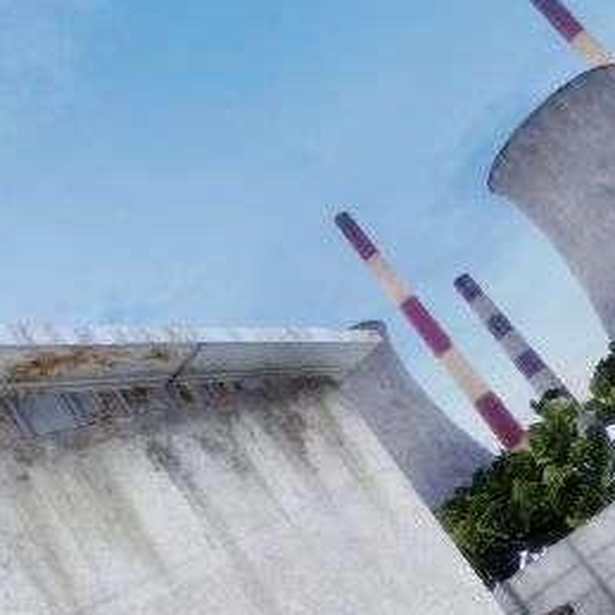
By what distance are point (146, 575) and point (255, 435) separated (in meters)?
1.98

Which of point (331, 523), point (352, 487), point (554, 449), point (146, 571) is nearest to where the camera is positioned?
point (146, 571)

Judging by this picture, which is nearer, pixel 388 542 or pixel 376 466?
pixel 388 542

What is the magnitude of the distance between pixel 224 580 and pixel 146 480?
0.98 meters

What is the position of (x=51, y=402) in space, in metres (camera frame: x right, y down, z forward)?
(-1.87, 0.74, 6.12)

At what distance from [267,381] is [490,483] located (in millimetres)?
21766

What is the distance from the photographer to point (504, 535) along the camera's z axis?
86.8 ft

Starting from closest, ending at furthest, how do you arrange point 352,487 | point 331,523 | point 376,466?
1. point 331,523
2. point 352,487
3. point 376,466

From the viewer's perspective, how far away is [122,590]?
532 cm

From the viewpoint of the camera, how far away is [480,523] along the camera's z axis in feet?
85.5

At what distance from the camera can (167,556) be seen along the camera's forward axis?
18.8 feet

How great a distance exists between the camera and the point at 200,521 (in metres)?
6.13

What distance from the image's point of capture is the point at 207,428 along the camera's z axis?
22.7ft

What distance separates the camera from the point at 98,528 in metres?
5.56

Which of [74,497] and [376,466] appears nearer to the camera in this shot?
[74,497]

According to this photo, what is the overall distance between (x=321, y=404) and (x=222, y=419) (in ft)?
4.76

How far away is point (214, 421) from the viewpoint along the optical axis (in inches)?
278

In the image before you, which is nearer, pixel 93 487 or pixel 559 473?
pixel 93 487

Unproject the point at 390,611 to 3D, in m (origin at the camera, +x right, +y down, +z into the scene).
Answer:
(0.77, 2.73, 6.64)

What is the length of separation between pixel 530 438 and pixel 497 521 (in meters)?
3.30

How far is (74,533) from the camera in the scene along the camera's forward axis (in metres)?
5.43

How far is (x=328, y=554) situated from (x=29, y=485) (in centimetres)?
257

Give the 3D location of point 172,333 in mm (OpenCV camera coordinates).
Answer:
(-1056, 242, 6556)
